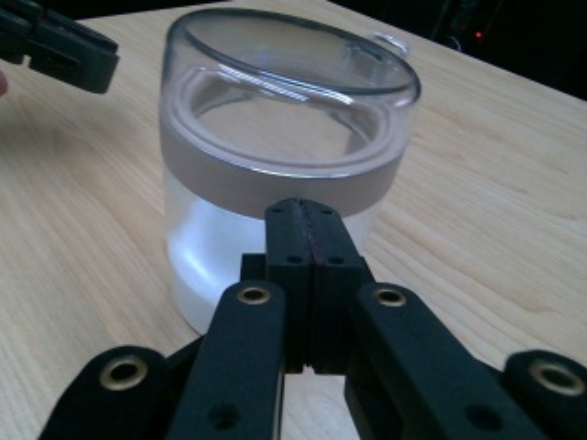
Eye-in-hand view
Between pixel x=131, y=296 and pixel x=443, y=340, the one closer to the camera is pixel x=443, y=340.
From where the picture was taken, pixel x=43, y=99 is about 27.6 centimetres away.
Measured point to point, pixel x=131, y=296 and pixel x=232, y=400 are 13.7 centimetres apart.
Along the camera's viewing axis, pixel x=477, y=127 is 35.3 centimetres out.
As the crow flies, pixel x=43, y=99 to pixel x=48, y=72 is 9.8 centimetres.
The picture puts pixel x=48, y=72 at a depth of 19.6 centimetres.
